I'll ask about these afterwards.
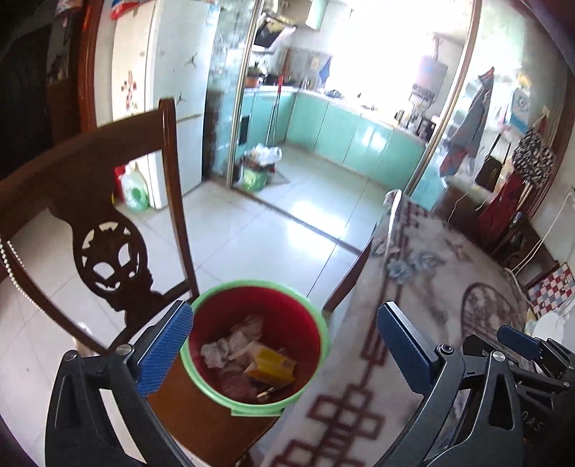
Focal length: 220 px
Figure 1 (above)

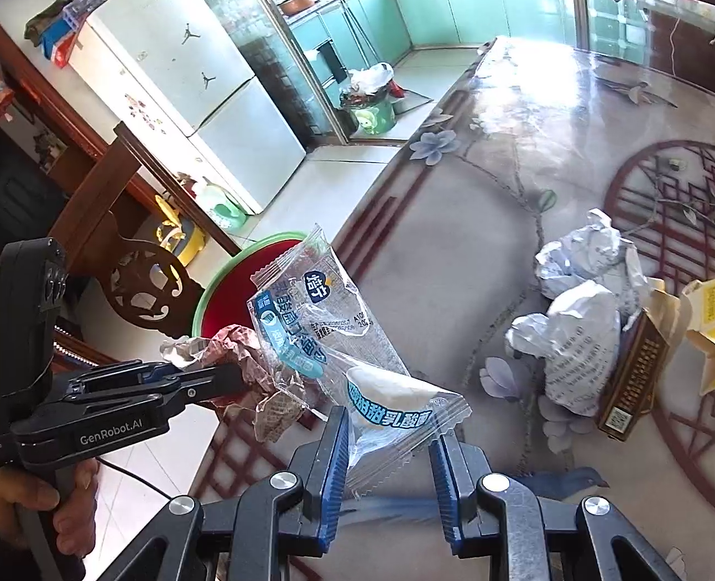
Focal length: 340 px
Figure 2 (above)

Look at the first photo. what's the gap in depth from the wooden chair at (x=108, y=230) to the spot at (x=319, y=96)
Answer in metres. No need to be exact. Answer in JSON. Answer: {"answer_m": 1.93}
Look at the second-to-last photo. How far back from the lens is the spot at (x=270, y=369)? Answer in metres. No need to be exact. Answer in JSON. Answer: {"answer_m": 0.40}
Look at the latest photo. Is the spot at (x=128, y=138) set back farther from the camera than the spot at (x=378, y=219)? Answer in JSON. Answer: {"answer": true}
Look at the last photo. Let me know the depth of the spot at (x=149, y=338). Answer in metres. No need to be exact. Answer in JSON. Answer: {"answer_m": 1.69}
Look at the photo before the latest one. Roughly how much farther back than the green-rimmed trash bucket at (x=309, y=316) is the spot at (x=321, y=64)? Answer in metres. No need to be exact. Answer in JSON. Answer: {"answer_m": 1.94}
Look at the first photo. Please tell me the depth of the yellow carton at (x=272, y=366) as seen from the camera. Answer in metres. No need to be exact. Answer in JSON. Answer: {"answer_m": 0.41}
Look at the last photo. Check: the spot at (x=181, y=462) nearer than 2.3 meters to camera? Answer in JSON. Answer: {"answer": true}
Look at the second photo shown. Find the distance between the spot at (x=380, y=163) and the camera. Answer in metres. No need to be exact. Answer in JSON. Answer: {"answer_m": 1.59}
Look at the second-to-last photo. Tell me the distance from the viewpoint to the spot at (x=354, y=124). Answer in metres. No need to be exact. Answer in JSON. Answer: {"answer_m": 2.24}
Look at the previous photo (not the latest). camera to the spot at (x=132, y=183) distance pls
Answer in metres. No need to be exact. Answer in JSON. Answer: {"answer_m": 1.23}
